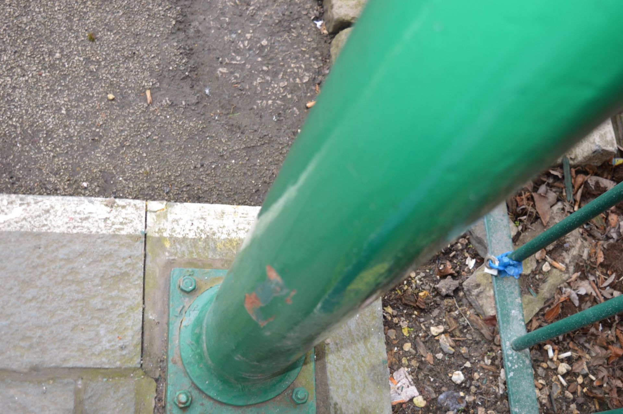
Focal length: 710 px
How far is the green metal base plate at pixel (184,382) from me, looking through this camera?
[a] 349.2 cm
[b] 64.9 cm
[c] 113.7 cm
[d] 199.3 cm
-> c
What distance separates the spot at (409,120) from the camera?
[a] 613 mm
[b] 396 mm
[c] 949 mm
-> a
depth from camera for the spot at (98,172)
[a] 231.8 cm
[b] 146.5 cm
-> b
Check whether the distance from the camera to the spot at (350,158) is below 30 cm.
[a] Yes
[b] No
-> b
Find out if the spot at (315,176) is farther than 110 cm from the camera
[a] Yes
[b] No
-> b
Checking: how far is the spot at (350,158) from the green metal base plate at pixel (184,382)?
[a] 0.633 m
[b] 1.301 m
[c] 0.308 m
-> a
